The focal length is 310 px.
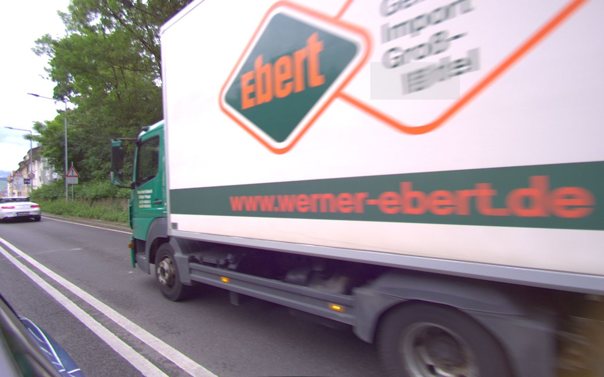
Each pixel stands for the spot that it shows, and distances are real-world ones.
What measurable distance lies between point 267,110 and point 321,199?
865mm

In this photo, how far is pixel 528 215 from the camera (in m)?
1.52

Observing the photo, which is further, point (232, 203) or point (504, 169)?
point (232, 203)

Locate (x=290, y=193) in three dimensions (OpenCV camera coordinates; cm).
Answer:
(-6, 5, 249)

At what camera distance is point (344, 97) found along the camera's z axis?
2.14m

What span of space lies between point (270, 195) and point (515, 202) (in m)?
1.66

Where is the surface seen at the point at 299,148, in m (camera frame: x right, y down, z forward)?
(0.01, -0.29, 2.39)

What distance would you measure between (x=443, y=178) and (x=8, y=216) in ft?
68.4

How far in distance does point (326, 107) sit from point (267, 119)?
60 centimetres

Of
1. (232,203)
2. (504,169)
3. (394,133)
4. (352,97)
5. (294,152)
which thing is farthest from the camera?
(232,203)

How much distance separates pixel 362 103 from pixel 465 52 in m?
0.63

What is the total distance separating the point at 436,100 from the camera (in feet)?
5.90

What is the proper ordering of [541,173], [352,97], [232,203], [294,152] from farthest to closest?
[232,203]
[294,152]
[352,97]
[541,173]

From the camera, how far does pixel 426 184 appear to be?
5.97 ft

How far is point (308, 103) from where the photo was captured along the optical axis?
2.31m

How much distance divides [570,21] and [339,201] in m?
1.45

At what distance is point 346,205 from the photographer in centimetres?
212

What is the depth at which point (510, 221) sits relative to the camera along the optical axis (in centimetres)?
155

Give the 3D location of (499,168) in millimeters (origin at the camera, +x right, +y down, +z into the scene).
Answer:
(1022, -91, 1590)

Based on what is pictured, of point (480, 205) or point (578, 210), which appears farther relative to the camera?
point (480, 205)

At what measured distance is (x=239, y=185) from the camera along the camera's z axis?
290 centimetres

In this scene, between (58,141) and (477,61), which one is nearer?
(477,61)

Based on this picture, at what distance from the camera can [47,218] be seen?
64.1 feet
